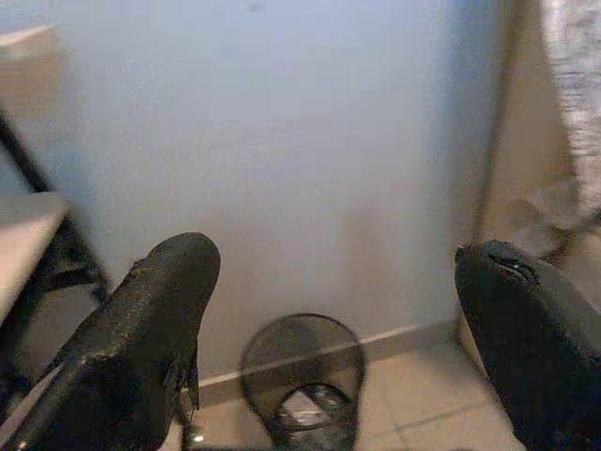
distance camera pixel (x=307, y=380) 94.6 cm.
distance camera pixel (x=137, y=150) 58.5 cm.
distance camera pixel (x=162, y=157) 60.0 cm.
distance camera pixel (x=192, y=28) 51.6 cm.
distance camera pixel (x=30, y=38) 47.3 cm.
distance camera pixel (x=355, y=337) 92.6 cm.
